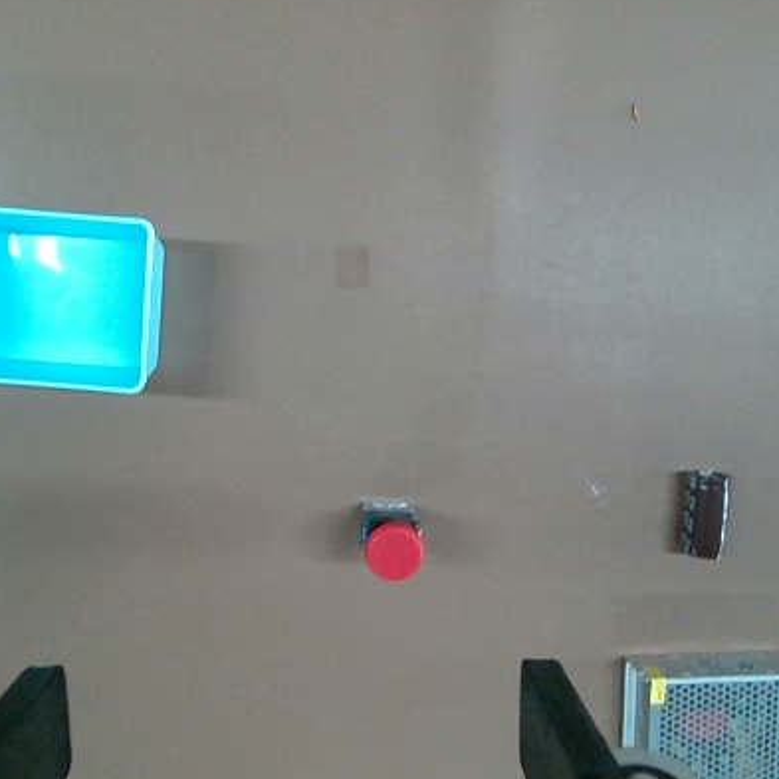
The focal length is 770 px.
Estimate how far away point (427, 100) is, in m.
0.538
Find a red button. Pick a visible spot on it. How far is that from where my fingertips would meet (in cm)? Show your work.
Where the fingertips would meet: pixel (298, 681), depth ≈ 16.4 cm
Red button: pixel (395, 546), depth ≈ 50.2 cm
Ahead = object depth - fingertip depth = 50.2 - 16.4 = 33.8 cm
Right of the fingertips ≈ 4.2 cm
Down from the fingertips ≈ 3.9 cm
Total distance = √(ahead² + right² + down²) = √(33.8² + 4.2² + 3.9²) = 34.3 cm
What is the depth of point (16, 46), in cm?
52.2
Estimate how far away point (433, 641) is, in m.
0.584
